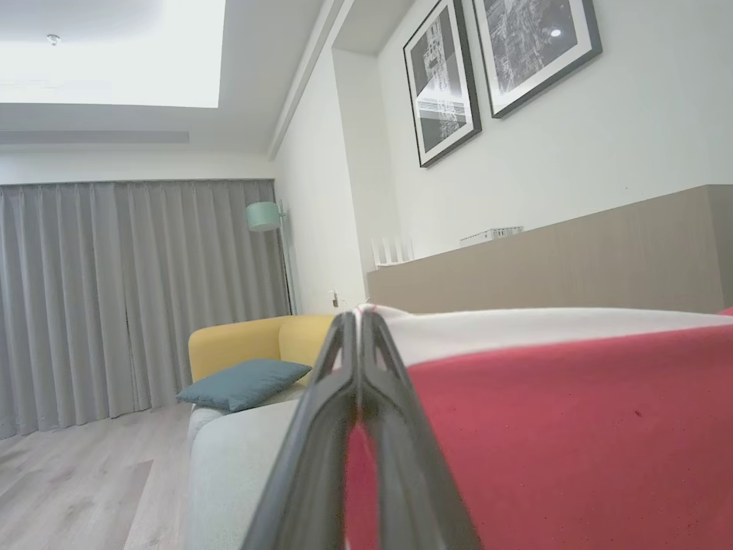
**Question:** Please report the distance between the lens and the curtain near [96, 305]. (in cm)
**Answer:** Approximately 312.1cm.

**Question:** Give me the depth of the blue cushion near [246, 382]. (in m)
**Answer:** It's roughly 1.641m from the lens.

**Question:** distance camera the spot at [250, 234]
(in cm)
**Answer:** Depth: 374.7cm.

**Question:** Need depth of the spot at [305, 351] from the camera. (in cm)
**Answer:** Its depth is about 202.0cm.

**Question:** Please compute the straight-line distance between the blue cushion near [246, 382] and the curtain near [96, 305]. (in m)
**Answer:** My estimate is 2.340m.

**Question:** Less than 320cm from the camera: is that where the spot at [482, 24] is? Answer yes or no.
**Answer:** yes

